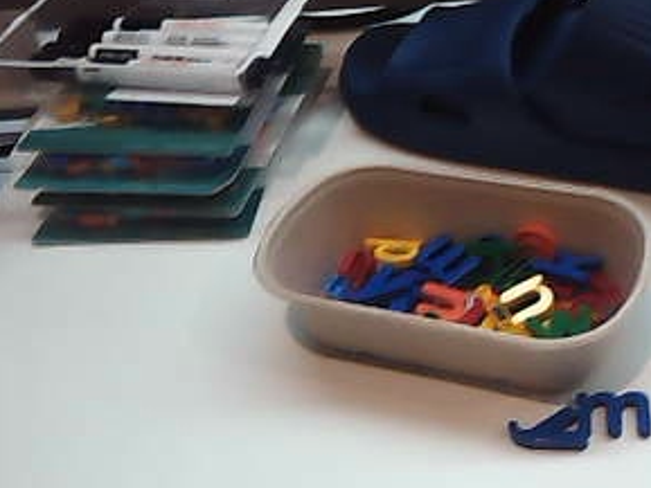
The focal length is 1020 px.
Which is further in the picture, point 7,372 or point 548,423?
point 7,372

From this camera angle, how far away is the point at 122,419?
0.506 meters

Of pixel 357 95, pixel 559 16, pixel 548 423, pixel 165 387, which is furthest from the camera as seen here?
pixel 357 95

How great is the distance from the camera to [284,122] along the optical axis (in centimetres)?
66.5

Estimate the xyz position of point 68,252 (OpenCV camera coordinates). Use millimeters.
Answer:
(-146, 7, 623)

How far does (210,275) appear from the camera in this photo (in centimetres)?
58.2

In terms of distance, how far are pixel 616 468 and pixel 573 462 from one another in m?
0.019

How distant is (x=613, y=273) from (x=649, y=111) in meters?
0.097

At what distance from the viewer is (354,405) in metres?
0.483

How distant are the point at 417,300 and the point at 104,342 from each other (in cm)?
16.6

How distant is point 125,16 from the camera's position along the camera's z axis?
681 millimetres

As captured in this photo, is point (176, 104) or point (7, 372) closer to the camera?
point (7, 372)

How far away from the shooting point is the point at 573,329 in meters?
0.468

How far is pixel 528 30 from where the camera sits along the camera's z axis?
60.6 cm

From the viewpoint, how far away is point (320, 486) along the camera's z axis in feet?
1.473

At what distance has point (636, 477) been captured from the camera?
1.373 feet

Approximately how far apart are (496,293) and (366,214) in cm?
9.0

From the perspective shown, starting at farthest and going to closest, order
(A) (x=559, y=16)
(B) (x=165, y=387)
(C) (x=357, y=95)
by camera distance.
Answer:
(C) (x=357, y=95)
(A) (x=559, y=16)
(B) (x=165, y=387)

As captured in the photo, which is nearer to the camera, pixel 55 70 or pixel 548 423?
pixel 548 423

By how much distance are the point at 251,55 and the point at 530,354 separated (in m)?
0.266

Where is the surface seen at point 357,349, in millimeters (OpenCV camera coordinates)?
(15, 52, 502)

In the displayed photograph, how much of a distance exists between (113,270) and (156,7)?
181 mm

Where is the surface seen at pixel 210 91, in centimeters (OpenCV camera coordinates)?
(-6.4, -8.7, 61.5)
